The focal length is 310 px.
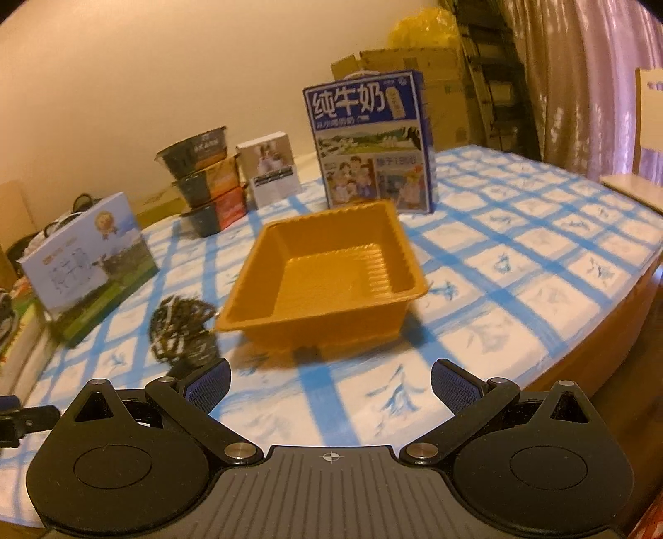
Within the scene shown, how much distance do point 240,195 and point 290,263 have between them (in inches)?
15.81

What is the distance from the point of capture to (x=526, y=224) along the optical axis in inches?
18.41

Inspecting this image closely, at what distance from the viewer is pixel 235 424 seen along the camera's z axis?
264 mm

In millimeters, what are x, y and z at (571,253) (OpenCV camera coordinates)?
(370, -52, 370)

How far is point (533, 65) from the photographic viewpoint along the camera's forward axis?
1170mm

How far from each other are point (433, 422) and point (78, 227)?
65.0 cm

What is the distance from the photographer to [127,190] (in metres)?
1.151

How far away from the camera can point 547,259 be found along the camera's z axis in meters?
0.372

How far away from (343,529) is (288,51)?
5.050ft

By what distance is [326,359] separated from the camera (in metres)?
0.315

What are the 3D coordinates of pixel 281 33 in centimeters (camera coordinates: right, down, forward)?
(-22.5, -114.1, 104.3)

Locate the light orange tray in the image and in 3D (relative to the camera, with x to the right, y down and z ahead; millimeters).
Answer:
(265,257), at (-95, -42, 447)

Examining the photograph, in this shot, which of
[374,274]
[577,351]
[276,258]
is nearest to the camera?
[577,351]

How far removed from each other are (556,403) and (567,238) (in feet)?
1.619

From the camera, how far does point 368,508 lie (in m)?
0.041

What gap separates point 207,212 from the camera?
0.717 metres

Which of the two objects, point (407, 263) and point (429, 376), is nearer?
point (429, 376)
